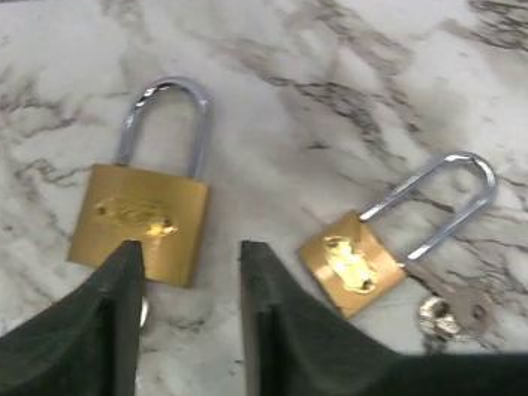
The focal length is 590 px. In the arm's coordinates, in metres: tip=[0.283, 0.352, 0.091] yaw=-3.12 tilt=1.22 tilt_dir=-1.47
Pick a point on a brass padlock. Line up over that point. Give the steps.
Brass padlock: at (344, 257)
Spot straight below the gripper: (238, 292)
Offset right in the picture ≈ 0.039 m
Offset up in the picture ≈ 0.009 m
Picture right, in the arm's axes = (cos(yaw), sin(yaw)) = (cos(-3.12), sin(-3.12)) = (-1.000, -0.022)
Picture up, in the arm's axes = (-sin(yaw), cos(yaw)) = (0.022, -1.000)
Move = offset right · picture right + offset up · picture up = 0.039 · (-1.000, -0.022) + 0.009 · (0.022, -1.000) = (-0.039, -0.010) m
New position = tip + move = (0.283, 0.352) + (-0.039, -0.010) = (0.244, 0.342) m
Distance to move = √((-0.039)² + (-0.010)²) = 0.040 m
Lined up to begin with (within 0.02 m)? 0.040 ≥ 0.02, so no
